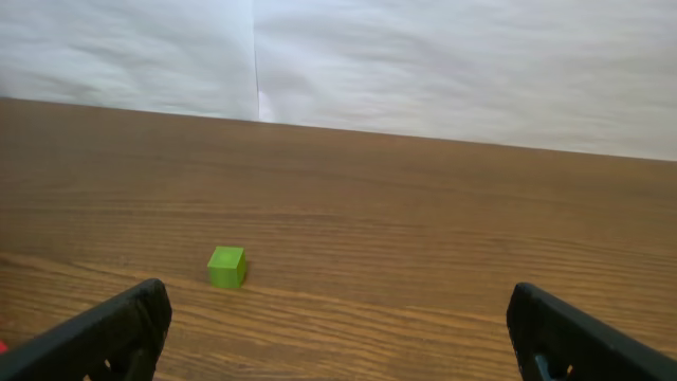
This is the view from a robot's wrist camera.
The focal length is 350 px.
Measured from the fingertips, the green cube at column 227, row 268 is 23.2cm away.
